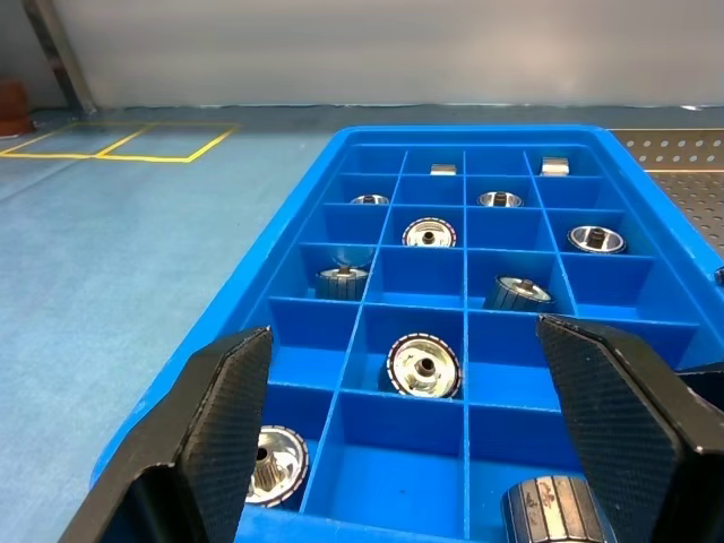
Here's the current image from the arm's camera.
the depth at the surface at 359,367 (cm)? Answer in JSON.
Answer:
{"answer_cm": 22}
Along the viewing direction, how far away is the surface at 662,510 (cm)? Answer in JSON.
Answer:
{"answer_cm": 6}
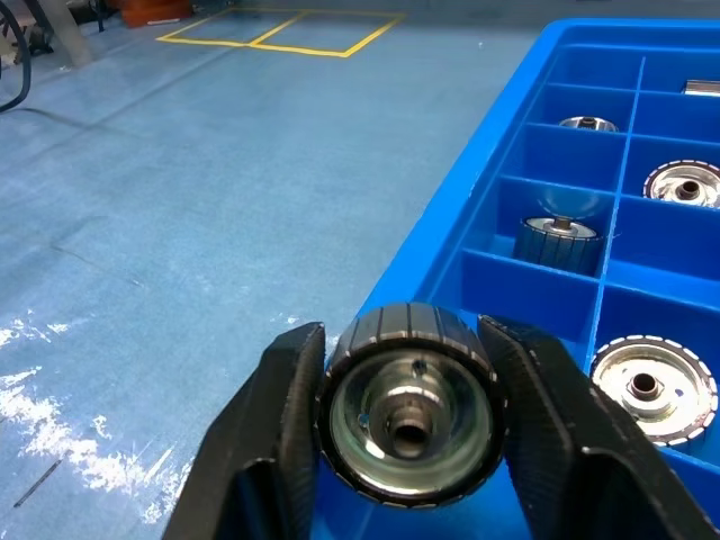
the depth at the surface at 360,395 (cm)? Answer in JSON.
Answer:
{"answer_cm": 9}
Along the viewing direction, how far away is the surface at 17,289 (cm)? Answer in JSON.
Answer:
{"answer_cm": 25}
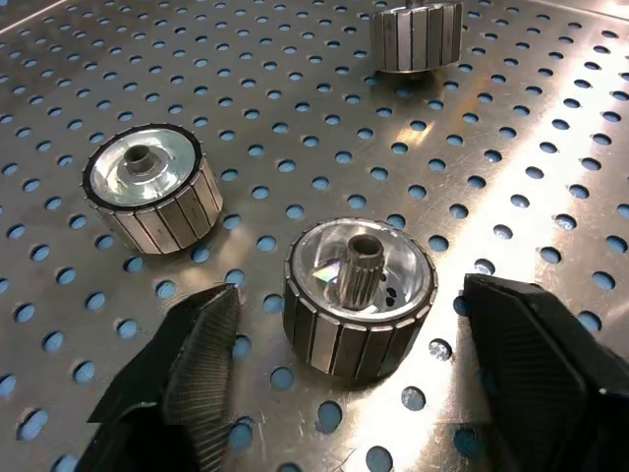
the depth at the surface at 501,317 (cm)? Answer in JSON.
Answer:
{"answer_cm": 9}
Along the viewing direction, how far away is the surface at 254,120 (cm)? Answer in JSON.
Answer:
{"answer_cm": 16}
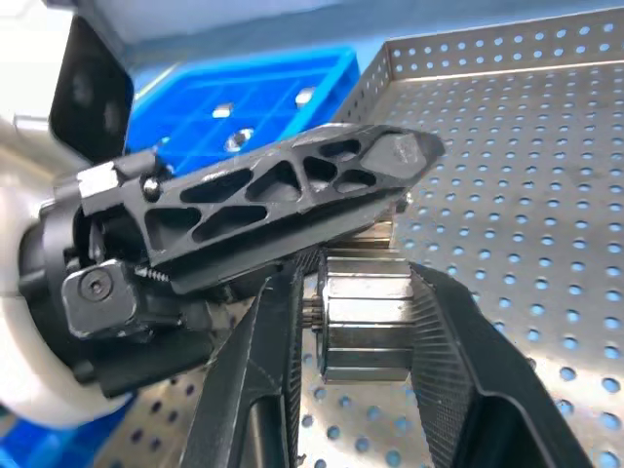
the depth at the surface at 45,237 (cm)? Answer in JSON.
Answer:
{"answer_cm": 9}
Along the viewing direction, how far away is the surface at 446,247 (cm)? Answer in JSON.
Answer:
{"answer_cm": 25}
